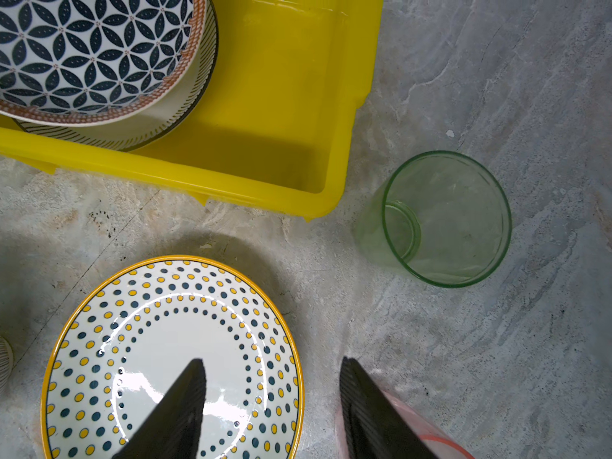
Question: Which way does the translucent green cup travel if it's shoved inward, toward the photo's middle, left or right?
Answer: left

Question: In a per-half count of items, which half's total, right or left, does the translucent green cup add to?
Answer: right

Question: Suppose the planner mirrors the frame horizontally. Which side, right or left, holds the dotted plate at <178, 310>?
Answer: right

